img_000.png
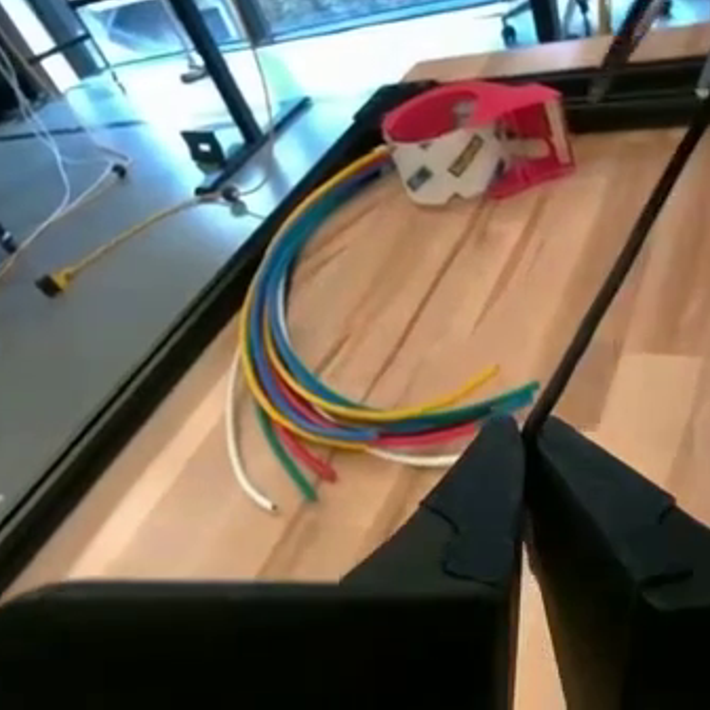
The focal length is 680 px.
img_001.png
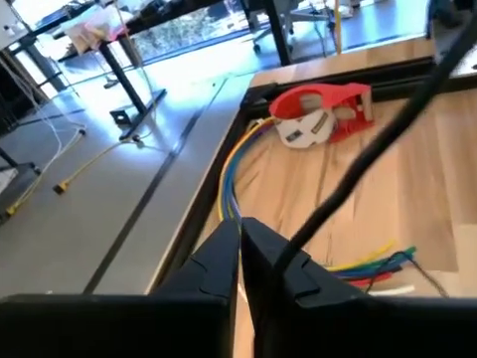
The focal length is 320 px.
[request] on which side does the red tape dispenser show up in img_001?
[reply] Right.
